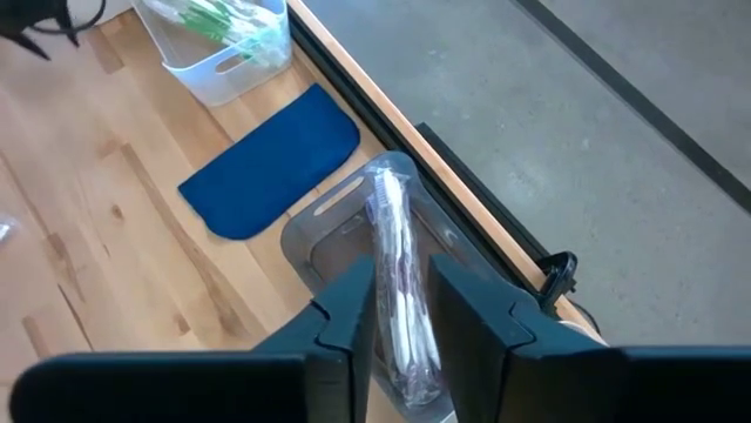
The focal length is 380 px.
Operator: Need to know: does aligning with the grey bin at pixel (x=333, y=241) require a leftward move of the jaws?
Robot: yes
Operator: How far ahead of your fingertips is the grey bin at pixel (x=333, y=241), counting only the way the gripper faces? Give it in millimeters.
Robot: around 260 millimeters
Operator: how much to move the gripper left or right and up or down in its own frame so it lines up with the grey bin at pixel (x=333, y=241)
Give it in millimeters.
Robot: 52 millimeters to the left, then 114 millimeters down
